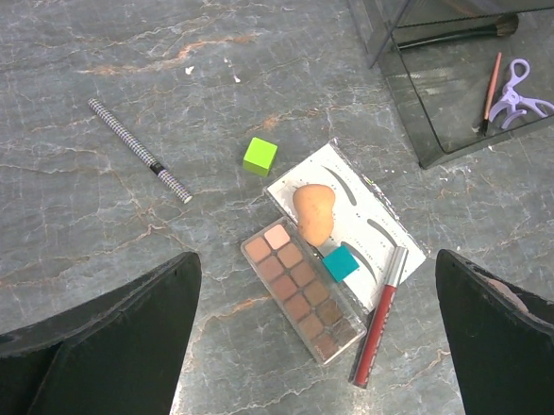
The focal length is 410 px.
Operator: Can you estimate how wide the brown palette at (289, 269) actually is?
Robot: 2.0 inches
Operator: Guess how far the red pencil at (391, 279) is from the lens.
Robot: 15.0 inches
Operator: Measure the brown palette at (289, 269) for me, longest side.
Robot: 5.1 inches
